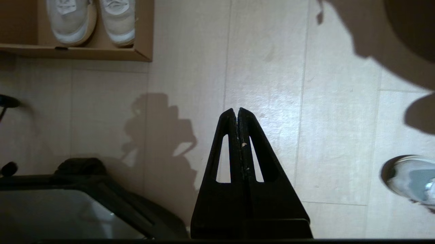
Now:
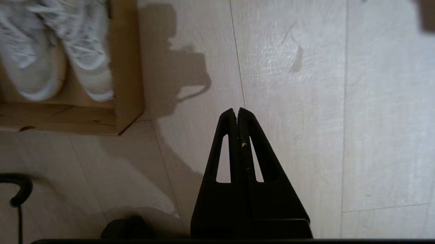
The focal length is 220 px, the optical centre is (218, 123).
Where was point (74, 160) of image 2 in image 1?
[67, 95]
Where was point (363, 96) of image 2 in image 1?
[316, 92]
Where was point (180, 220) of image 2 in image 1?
[143, 179]
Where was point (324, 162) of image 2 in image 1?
[281, 145]
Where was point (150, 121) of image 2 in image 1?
[146, 75]
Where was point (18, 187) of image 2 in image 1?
[0, 111]
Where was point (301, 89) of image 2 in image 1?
[270, 76]
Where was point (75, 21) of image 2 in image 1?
out of view
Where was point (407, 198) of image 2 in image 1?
[349, 195]
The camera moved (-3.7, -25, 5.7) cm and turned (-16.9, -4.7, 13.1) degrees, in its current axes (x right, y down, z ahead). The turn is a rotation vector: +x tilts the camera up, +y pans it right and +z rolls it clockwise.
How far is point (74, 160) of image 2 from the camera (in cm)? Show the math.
In image 1: (67, 95)
Lens distortion: small
With the camera's turn undone = (67, 95) rotated by (16.9, 4.7, -13.1) degrees = (75, 63)
Disparity in y = 63 - 160 = -97 px
Pixels from centre = 63 - 123 = -60 px
Depth = (focal length · move down - pixels from centre · move ahead) / disparity = (220 · (-25) - (-60) · 5.7) / (-97) = (-5500 - (-342)) / (-97) = -5158 / (-97) = 53.2 cm
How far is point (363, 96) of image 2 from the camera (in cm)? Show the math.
In image 1: (316, 92)
Lens distortion: small
With the camera's turn undone = (316, 92) rotated by (16.9, 4.7, -13.1) degrees = (332, -10)
Disparity in y = -10 - 96 = -106 px
Pixels from centre = -10 - 123 = -133 px
Depth = (focal length · move down - pixels from centre · move ahead) / disparity = (220 · (-25) - (-133) · 5.7) / (-106) = (-5500 - (-758.1)) / (-106) = -4741.9 / (-106) = 44.7 cm
